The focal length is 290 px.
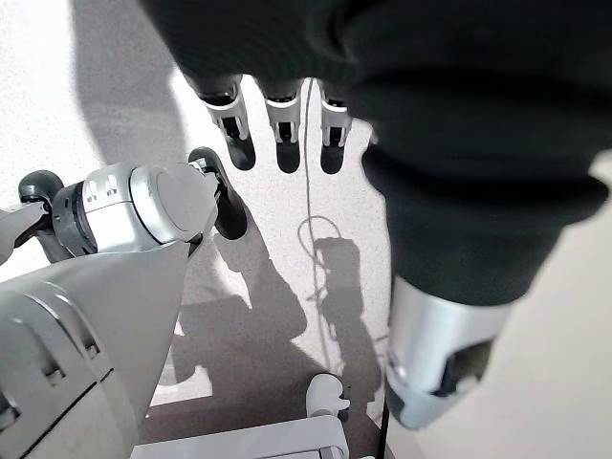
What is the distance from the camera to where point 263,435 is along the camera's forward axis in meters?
0.63

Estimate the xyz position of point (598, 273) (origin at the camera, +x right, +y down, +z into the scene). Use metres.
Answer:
(0.317, 0.022, 0.311)

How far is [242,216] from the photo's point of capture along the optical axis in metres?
0.63

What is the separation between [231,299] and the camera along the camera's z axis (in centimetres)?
67.7

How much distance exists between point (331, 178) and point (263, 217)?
6.84 inches

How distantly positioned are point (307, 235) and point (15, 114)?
58.3 centimetres

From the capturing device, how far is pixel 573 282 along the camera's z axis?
1.104 feet

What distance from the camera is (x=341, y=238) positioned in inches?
26.80

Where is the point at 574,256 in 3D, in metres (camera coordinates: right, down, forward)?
(0.313, 0.004, 0.334)

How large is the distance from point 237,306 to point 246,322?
0.05 meters

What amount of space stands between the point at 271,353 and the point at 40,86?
69.5 centimetres

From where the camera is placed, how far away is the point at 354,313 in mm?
719

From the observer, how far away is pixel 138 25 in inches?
20.82

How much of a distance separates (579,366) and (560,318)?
5.4cm

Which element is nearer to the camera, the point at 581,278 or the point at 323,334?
the point at 581,278

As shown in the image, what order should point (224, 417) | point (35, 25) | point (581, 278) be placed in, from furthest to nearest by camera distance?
1. point (224, 417)
2. point (35, 25)
3. point (581, 278)

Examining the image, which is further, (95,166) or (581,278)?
(95,166)

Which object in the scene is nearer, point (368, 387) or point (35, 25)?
point (35, 25)

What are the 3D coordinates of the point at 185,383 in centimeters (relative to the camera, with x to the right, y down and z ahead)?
(-26.9, 31.0, 70.4)

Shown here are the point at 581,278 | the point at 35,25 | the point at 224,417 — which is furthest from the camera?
the point at 224,417

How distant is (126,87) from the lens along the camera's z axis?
0.55m

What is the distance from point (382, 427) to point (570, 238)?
2.279ft

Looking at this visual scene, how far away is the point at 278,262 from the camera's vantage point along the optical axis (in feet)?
2.21
